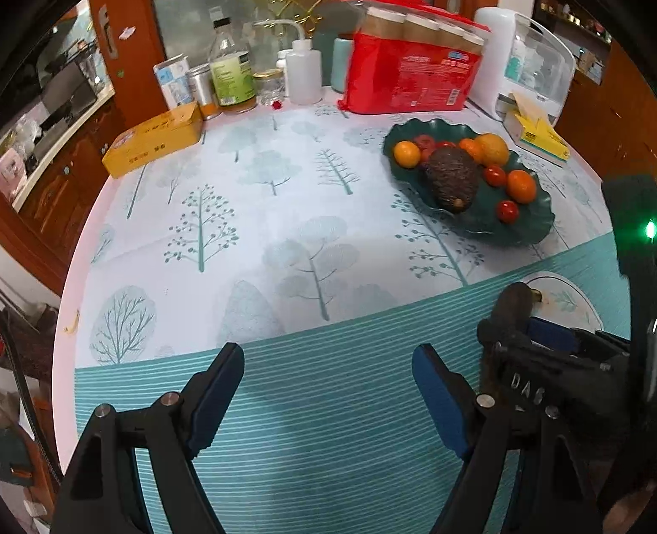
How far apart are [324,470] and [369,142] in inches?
14.51

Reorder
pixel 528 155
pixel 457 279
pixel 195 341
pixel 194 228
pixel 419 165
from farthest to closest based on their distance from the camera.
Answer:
pixel 528 155 > pixel 419 165 > pixel 194 228 > pixel 457 279 > pixel 195 341

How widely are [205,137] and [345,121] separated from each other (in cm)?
22.8

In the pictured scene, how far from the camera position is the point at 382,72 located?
302 mm

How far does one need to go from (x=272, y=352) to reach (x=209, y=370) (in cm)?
9.7

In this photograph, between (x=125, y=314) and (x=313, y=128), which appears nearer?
(x=125, y=314)

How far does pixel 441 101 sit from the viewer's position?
38.8cm

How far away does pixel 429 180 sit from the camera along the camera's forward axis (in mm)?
236

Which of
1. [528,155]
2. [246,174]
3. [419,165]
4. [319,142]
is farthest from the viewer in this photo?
[528,155]

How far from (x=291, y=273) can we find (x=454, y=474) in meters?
0.210

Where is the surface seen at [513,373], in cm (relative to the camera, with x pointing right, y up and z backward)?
(12.3, -6.8, -12.8)

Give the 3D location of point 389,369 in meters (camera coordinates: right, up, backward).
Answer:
(0.044, -0.073, -0.173)

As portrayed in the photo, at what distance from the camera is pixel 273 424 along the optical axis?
0.152 m

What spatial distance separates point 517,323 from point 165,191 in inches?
16.14

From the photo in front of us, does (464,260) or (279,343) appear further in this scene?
(464,260)

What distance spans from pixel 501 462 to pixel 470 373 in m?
0.143

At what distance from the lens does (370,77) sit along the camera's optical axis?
0.311 m

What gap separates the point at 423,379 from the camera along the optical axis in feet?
0.325

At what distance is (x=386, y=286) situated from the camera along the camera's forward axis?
0.209m

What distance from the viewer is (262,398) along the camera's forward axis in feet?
0.529

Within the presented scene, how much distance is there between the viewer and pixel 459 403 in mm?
69

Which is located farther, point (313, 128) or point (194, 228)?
point (313, 128)

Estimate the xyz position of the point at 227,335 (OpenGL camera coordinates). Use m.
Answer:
(-0.078, -0.053, -0.186)
